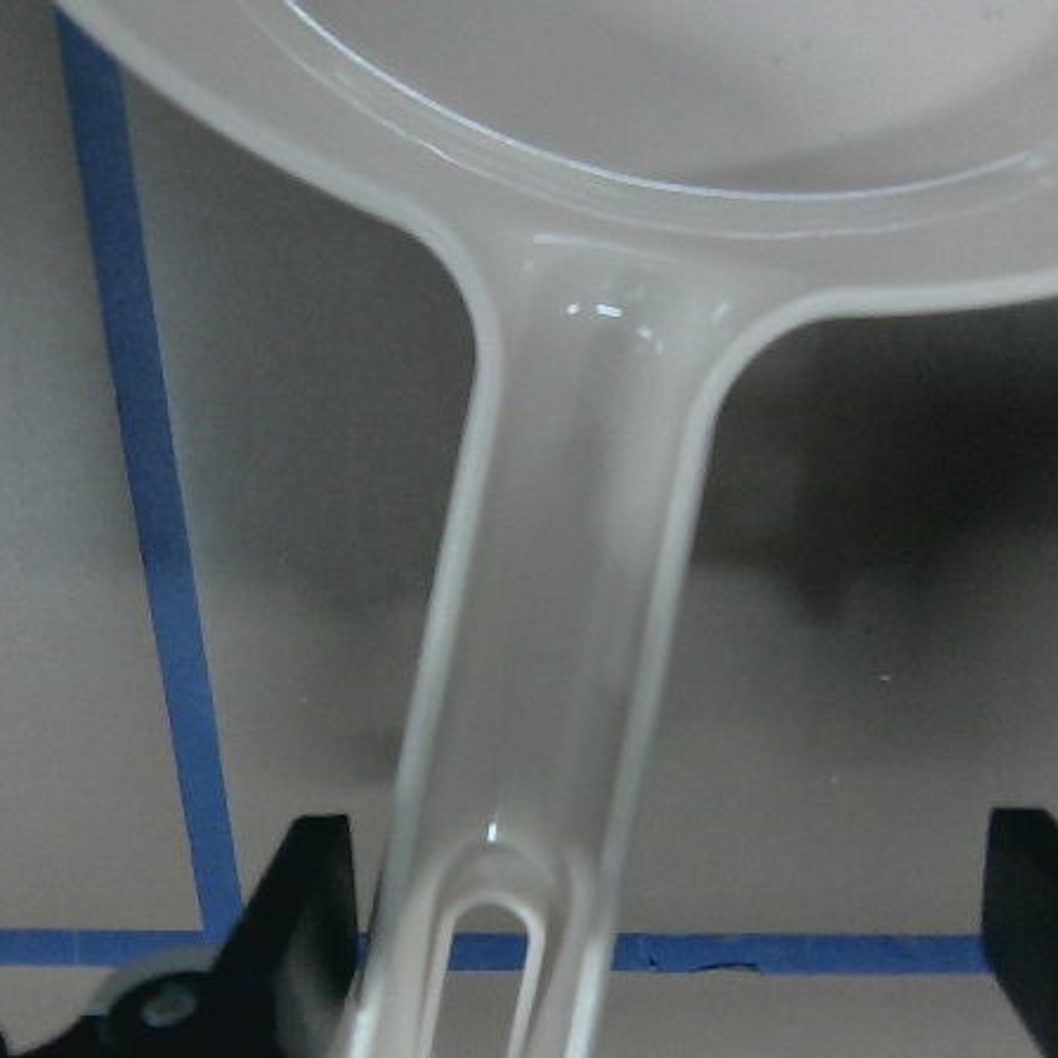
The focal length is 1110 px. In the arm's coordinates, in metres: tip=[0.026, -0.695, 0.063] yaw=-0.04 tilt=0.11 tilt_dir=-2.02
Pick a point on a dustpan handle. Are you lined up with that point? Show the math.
Dustpan handle: at (527, 712)
Spot straight below the gripper: (669, 666)
Gap right in the picture ≈ -0.022 m
Gap up in the picture ≈ 0.012 m (measured parallel to the ground, though from here the point appears below the landing spot)
Picture right, in the arm's axes = (cos(yaw), sin(yaw)) = (cos(-0.04), sin(-0.04)) = (0.999, -0.040)
Picture up, in the arm's axes = (-sin(yaw), cos(yaw)) = (0.040, 0.999)
Move = gap right · picture right + gap up · picture up = -0.022 · (0.999, -0.040) + 0.012 · (0.040, 0.999) = (-0.021, 0.013) m
Target = tip + move = (0.026, -0.695) + (-0.021, 0.013) = (0.005, -0.682) m
Distance to move = √((-0.021)² + 0.013²) = 0.025 m
Lined up (within 0.02 m)? 0.025 ≥ 0.02, so no
